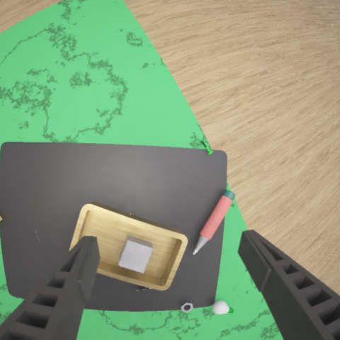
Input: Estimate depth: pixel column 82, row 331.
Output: 23.7 cm.
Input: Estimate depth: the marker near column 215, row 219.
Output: 26.1 cm.
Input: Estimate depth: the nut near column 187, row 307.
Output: 26.4 cm.
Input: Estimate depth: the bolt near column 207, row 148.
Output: 27.3 cm.
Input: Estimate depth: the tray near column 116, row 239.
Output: 24.9 cm.
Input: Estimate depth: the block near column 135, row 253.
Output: 22.8 cm.
